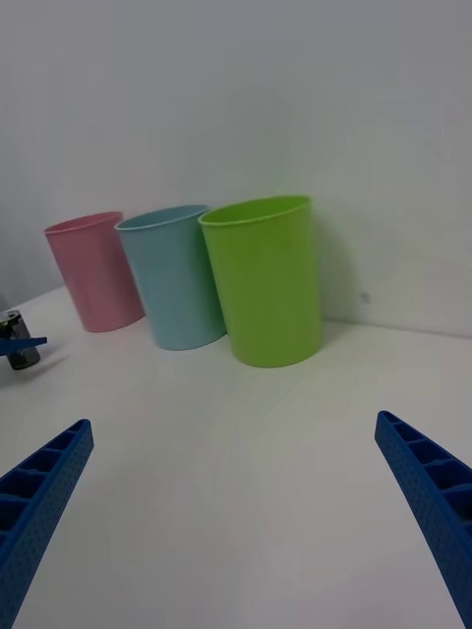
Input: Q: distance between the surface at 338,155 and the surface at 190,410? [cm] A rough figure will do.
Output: about 39 cm
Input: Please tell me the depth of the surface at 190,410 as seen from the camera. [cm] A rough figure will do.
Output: about 51 cm
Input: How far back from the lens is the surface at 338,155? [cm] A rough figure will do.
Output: about 51 cm
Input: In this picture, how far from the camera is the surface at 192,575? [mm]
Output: about 319 mm
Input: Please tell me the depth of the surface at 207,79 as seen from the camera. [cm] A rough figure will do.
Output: about 56 cm
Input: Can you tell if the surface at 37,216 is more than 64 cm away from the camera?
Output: yep
